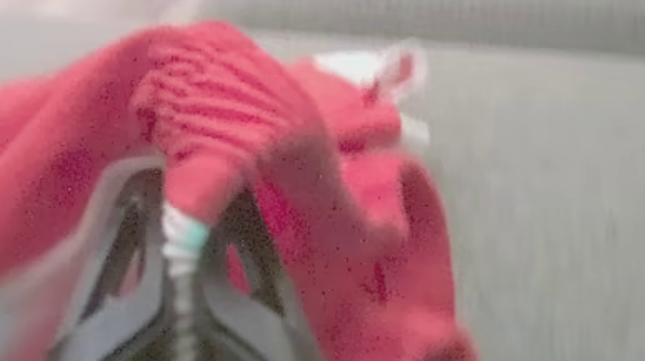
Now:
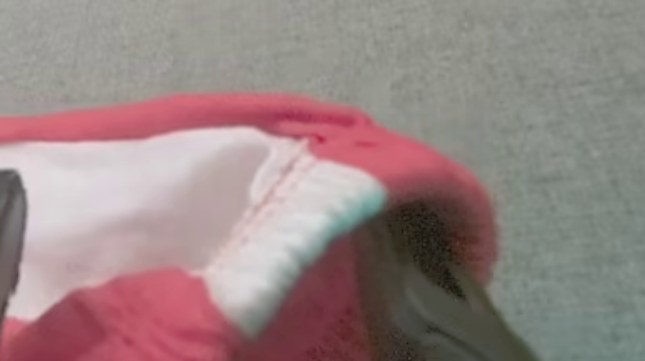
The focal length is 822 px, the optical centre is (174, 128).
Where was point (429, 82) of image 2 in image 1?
out of view
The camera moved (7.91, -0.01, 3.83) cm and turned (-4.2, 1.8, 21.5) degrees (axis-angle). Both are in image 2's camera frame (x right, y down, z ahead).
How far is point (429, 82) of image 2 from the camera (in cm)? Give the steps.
In image 1: out of view, so can't triangulate
Depth ≈ 17.4 cm
